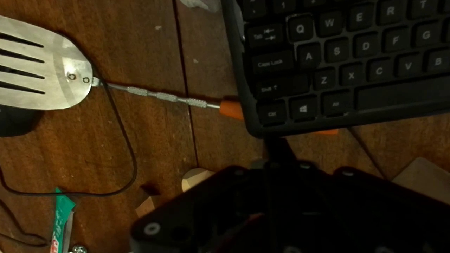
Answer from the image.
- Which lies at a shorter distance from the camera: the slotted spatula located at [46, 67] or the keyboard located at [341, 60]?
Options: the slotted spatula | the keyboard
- the keyboard
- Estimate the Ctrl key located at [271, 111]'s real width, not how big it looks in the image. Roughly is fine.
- 2 cm.
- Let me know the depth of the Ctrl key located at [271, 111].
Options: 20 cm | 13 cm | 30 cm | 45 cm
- 20 cm
